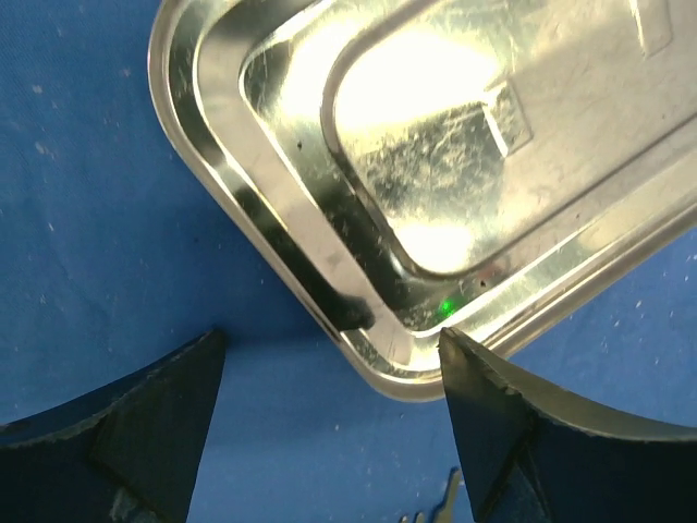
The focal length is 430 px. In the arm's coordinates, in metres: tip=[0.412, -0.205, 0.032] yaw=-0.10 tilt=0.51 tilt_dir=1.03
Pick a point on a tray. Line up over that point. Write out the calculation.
Tray: at (463, 163)
Where the gripper would land: (328, 325)
Offset right in the image ≈ 0.048 m
Offset up in the image ≈ 0.056 m
Image right, in the arm's axes = (cos(yaw), sin(yaw)) = (cos(-0.10), sin(-0.10)) = (0.995, -0.100)
Image up, in the arm's axes = (-sin(yaw), cos(yaw)) = (0.100, 0.995)
Move = offset right · image right + offset up · image up = 0.048 · (0.995, -0.100) + 0.056 · (0.100, 0.995) = (0.053, 0.051) m
Target = tip + move = (0.412, -0.205) + (0.053, 0.051) = (0.465, -0.154) m
Length of the move = √(0.053² + 0.051²) = 0.074 m
Lined up already (within 0.02 m)? 0.074 ≥ 0.02, so no
